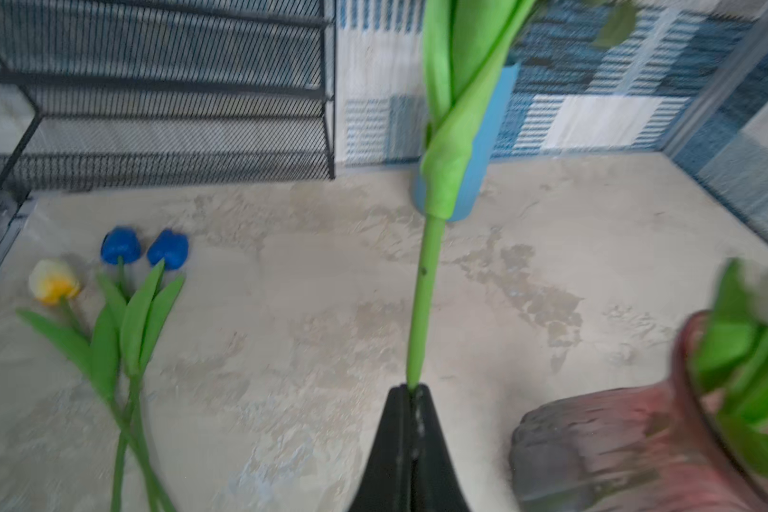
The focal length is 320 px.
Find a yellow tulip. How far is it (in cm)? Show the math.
Pixel: (53, 282)
Opposite edges: (39, 261), (62, 298)
Apparent span = sqrt((62 - 39)^2 + (298 - 261)^2) = 44 px
True span ≈ 4.5 cm
Depth = focal length * true span / apparent span = 320 * 4.5 / 44 = 32.7 cm
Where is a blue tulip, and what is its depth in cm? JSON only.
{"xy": [167, 248], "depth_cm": 34.9}
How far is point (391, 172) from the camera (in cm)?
54.0
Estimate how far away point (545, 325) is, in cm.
39.9
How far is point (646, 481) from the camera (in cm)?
17.9
